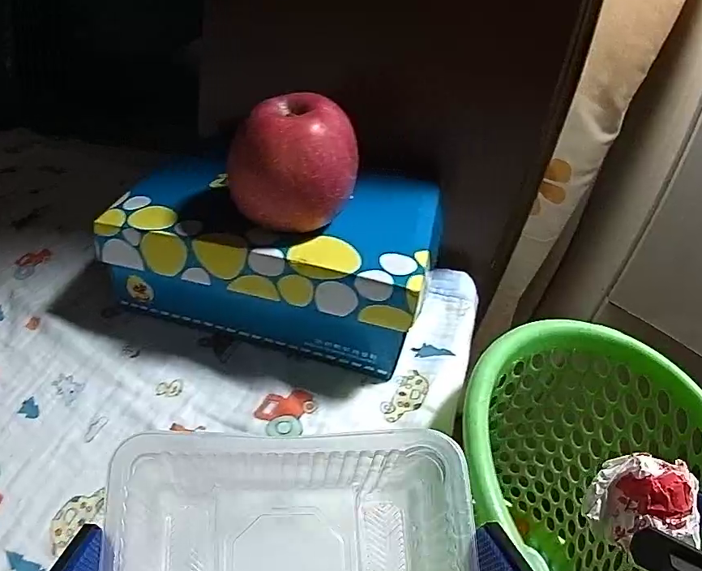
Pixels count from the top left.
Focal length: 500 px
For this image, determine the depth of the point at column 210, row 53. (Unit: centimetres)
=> 40.6 cm.
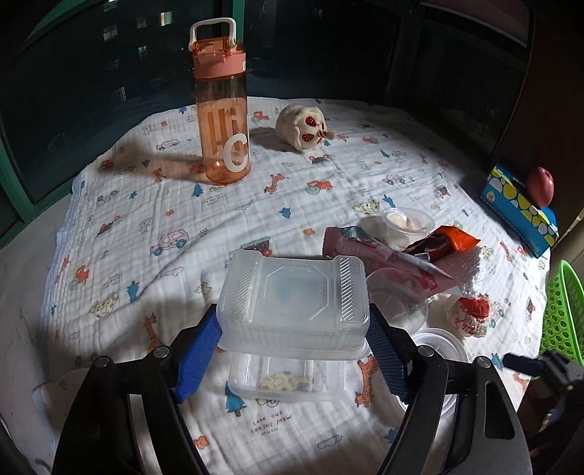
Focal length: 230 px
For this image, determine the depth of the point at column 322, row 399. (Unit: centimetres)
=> 15.9 cm.
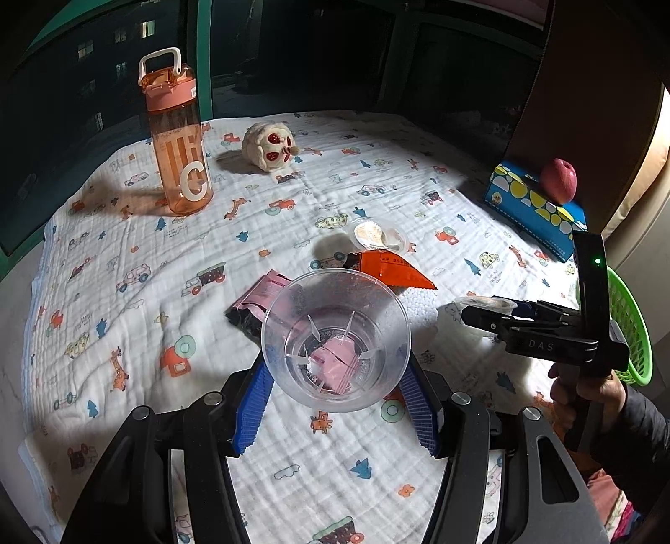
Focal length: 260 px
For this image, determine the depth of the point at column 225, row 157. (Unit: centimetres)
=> 43.3 cm.
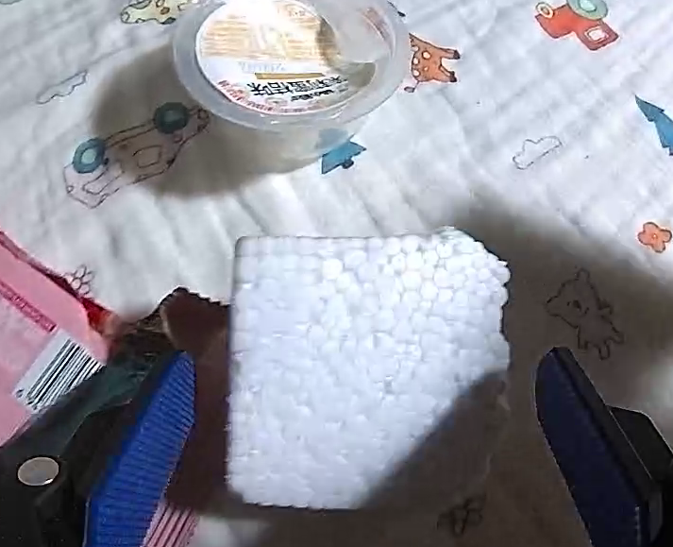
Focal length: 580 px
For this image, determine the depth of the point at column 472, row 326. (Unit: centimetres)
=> 11.5 cm.
